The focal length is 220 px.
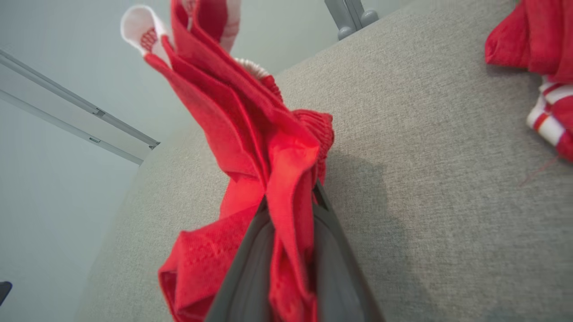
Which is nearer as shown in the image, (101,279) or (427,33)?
(427,33)

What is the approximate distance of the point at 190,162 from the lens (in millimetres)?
344

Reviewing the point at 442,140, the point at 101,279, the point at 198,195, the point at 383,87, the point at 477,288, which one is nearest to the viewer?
the point at 477,288

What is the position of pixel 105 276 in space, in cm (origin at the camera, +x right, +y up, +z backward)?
(-29.2, -18.9, -34.2)

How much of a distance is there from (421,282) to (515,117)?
4.38 inches

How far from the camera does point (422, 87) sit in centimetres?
17.0

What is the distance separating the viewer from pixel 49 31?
1.843ft

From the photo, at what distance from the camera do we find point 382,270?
0.418 ft

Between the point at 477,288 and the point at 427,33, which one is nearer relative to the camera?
the point at 477,288

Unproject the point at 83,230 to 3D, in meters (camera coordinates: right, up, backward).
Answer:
(-0.680, -0.239, -0.708)

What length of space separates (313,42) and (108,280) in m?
0.646

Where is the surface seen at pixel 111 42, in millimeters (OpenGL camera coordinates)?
(-484, 327, -589)

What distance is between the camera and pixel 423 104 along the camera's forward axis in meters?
0.163

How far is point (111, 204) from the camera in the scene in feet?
2.613

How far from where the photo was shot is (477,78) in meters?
0.149

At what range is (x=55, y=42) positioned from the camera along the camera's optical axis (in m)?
0.589

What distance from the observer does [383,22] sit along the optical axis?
0.816 feet

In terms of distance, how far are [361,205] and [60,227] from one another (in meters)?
0.941

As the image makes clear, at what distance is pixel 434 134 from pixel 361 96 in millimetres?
77

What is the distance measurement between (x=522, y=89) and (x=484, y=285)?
0.121 meters

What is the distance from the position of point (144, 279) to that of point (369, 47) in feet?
1.257

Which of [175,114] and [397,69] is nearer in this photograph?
[397,69]

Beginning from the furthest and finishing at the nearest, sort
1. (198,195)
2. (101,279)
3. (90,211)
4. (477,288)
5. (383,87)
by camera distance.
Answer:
(90,211), (101,279), (198,195), (383,87), (477,288)
